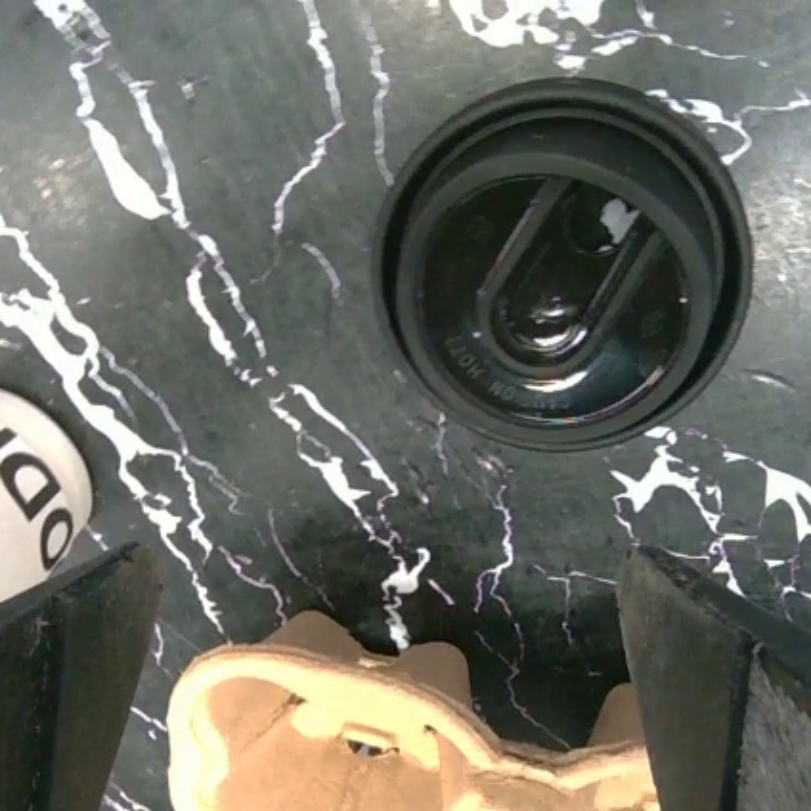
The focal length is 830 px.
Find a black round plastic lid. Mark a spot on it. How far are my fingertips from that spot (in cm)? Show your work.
Where the fingertips would meet: pixel (382, 562), depth ≈ 14.9 cm
Black round plastic lid: pixel (563, 253), depth ≈ 18.4 cm
Ahead = object depth − fingertip depth = 18.4 − 14.9 = 3.5 cm
Right of the fingertips ≈ 3.8 cm
Down from the fingertips ≈ -6.4 cm
Distance = √(ahead² + right² + down²) = √(3.5² + 3.8² + (-6.4)²) = 8.2 cm
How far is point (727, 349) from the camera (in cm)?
19.5
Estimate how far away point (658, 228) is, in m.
0.172
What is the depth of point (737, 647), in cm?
9.7
